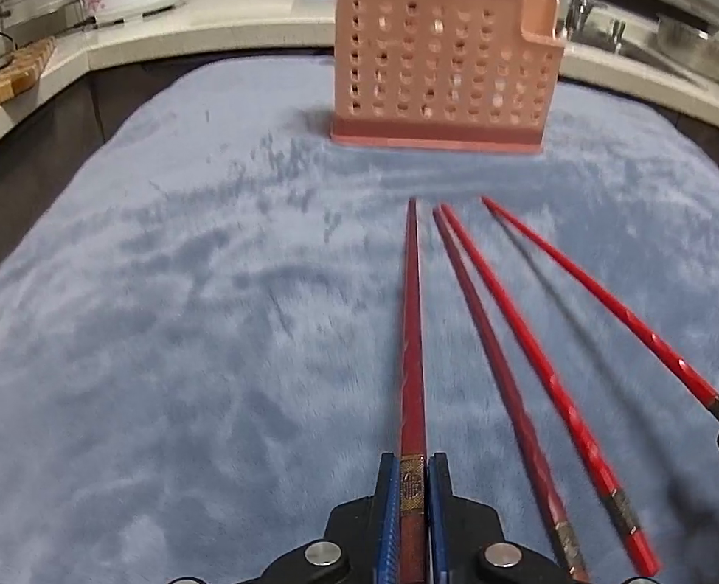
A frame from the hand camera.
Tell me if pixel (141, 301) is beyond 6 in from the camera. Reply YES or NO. YES
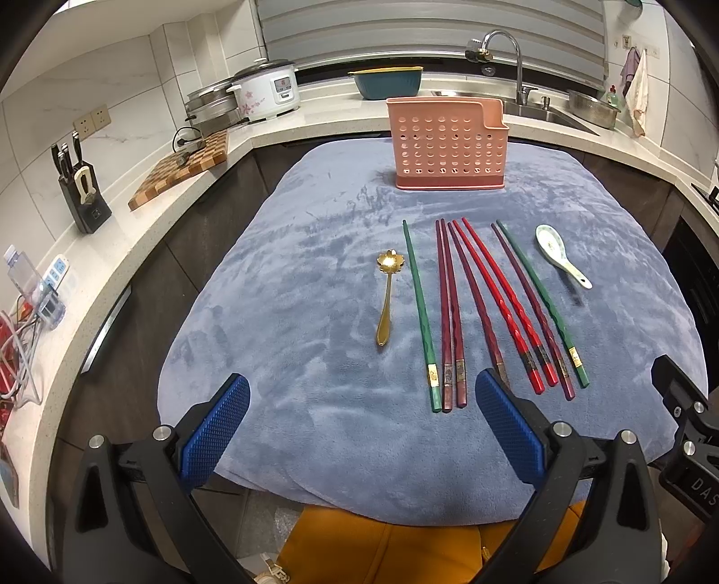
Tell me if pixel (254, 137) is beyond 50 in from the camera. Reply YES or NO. NO
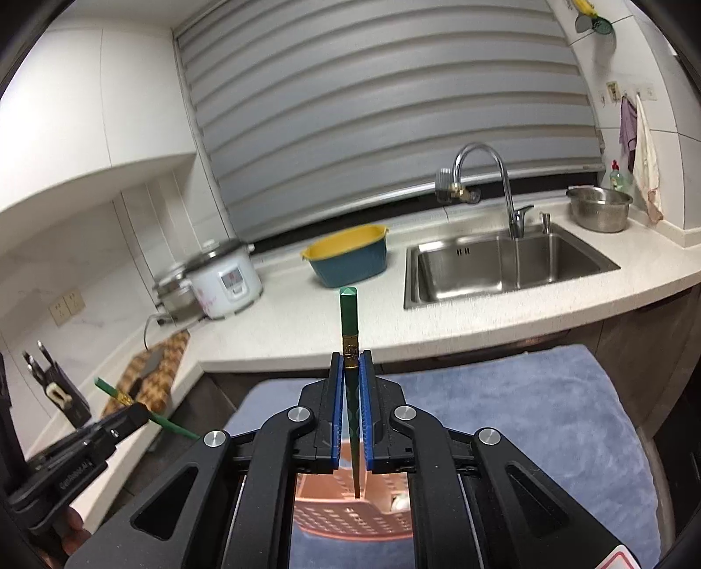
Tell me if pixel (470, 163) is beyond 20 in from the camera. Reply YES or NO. YES
